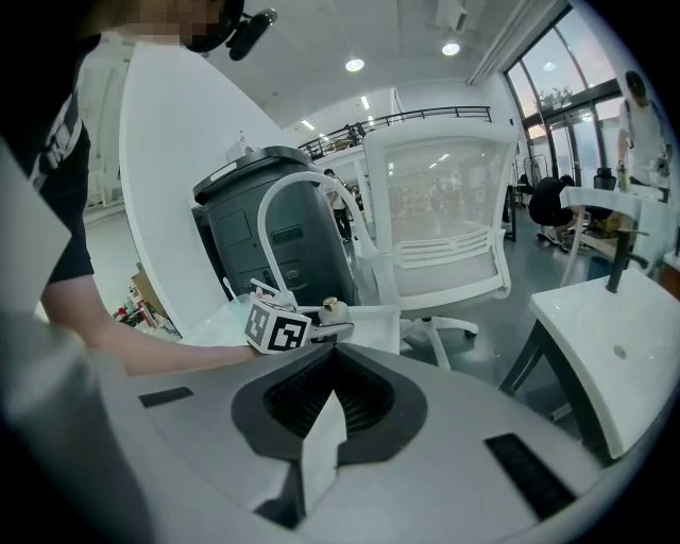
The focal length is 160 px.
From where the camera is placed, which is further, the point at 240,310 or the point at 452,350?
the point at 452,350

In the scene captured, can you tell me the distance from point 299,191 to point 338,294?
1.491 feet

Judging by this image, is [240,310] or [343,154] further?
[343,154]

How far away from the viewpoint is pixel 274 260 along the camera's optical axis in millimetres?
326

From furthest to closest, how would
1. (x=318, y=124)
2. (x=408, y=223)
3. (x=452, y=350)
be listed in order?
(x=318, y=124), (x=452, y=350), (x=408, y=223)

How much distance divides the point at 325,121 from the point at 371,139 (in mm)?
6199

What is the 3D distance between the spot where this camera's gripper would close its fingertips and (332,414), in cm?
19.9

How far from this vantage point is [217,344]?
1.325ft

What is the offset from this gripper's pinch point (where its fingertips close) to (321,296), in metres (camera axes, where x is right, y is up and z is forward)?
(-0.069, -0.079, 0.566)

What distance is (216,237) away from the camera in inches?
24.26

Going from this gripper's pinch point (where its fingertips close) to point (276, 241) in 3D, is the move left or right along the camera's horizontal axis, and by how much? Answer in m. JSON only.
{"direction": "left", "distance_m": 0.231}

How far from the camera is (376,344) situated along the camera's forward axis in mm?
299

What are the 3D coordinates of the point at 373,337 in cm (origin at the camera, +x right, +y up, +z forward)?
(7.3, -15.1, 31.9)

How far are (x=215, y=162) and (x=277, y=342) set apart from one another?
2.10 metres

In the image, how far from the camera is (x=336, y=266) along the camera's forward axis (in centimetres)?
69.7

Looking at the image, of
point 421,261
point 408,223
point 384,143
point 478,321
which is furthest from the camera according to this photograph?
point 478,321

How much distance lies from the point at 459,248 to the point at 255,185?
0.73 meters

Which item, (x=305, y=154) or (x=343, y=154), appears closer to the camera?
(x=305, y=154)

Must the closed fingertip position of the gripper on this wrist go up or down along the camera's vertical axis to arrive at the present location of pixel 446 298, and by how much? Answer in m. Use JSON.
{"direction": "down", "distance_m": 0.042}

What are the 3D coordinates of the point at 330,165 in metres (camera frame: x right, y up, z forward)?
(-0.276, 3.399, 4.880)

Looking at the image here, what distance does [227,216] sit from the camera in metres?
0.56

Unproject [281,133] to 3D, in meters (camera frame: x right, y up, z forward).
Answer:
(-1.149, 2.627, 2.531)

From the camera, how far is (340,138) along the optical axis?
463.6cm

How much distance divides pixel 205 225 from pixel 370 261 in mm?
795

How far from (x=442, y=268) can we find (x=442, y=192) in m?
0.23

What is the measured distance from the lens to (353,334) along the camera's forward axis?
0.34 m

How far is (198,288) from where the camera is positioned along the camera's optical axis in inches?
20.82
